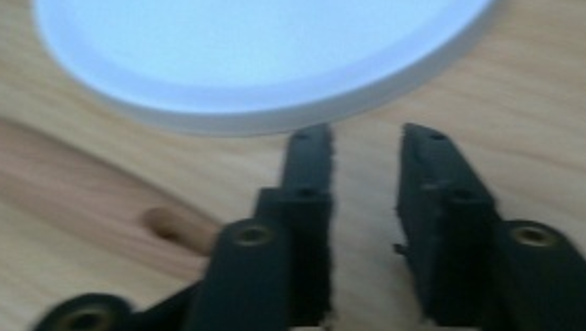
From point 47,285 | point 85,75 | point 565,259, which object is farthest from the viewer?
point 85,75

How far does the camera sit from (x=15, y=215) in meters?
0.157

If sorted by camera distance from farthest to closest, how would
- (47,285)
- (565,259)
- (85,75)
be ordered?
(85,75), (47,285), (565,259)

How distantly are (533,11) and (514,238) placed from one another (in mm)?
130

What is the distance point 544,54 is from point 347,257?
0.100 metres

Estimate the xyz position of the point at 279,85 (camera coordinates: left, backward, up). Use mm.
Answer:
(4, -153, 26)

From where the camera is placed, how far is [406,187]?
0.096m

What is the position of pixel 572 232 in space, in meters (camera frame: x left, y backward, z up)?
(-0.077, -0.123, -0.018)

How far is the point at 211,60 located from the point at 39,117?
0.071 meters

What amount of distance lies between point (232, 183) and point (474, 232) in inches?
3.53

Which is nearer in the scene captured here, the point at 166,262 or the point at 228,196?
the point at 166,262

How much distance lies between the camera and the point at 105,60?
173 millimetres

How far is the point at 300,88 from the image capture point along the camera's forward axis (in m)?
0.150

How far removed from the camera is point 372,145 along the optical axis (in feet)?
0.485

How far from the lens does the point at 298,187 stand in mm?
82

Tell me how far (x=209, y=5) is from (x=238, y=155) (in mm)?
67

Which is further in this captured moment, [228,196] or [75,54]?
[75,54]

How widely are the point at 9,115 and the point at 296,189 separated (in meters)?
0.150

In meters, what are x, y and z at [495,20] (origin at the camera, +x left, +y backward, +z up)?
(-0.076, -0.166, 0.054)

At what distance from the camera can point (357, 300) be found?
0.408ft

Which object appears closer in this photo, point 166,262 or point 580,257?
point 580,257

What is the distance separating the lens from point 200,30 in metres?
0.174

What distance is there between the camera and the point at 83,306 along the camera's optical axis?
0.064 meters
